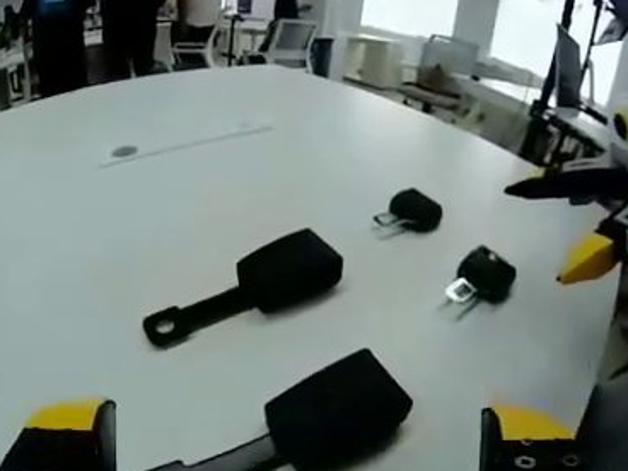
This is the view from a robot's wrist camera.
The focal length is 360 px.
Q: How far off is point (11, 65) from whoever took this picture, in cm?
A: 183.8 cm
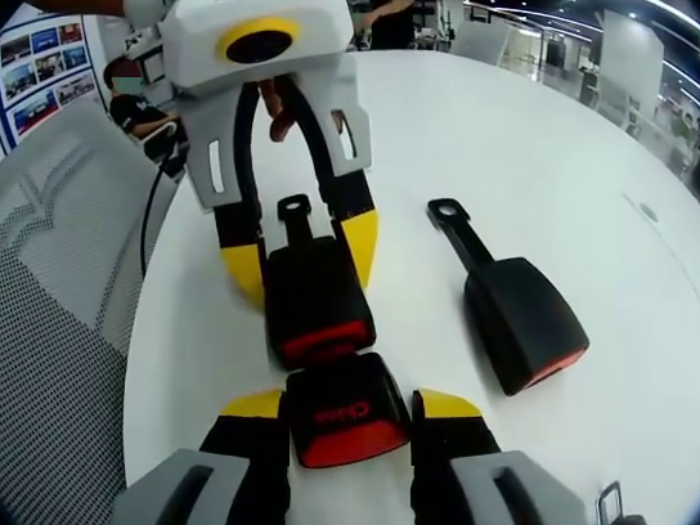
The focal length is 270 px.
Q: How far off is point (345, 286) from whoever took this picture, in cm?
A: 14.0 cm
